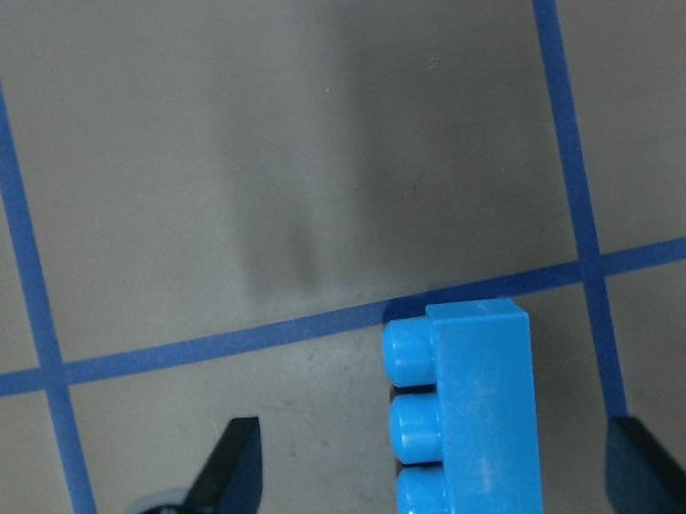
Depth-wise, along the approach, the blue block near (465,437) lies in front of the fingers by 0.058 m.
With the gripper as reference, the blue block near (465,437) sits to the right.
